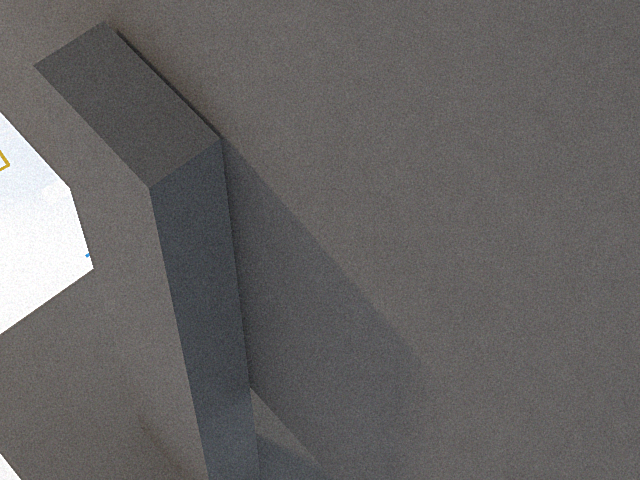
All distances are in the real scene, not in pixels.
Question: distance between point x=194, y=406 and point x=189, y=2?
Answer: 20.0 cm

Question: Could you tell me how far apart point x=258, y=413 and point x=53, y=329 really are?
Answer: 10.6 cm

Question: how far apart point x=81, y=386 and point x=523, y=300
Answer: 38.4 cm

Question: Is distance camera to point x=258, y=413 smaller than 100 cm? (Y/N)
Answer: Y

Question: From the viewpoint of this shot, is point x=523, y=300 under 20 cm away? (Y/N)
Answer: N

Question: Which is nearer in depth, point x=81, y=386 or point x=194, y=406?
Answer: Point x=194, y=406

